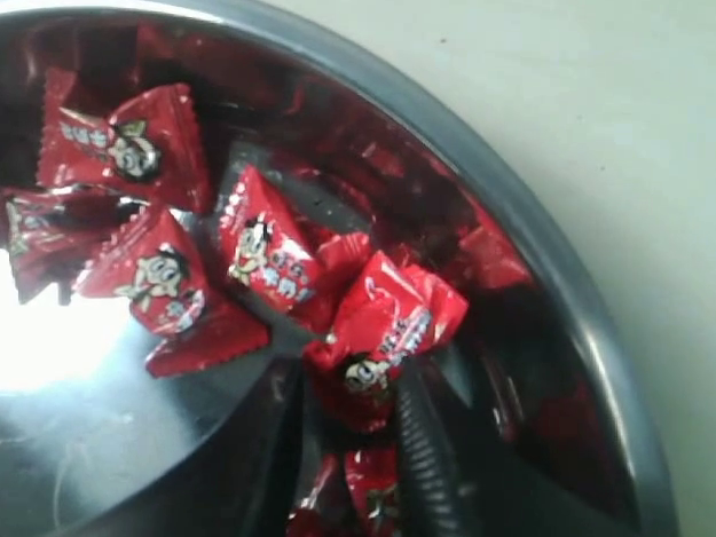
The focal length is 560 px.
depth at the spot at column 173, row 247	131 mm.
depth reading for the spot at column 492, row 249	108 mm.
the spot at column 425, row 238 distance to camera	129 mm.
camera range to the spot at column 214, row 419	142 mm.
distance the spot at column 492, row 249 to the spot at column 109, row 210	90 mm.
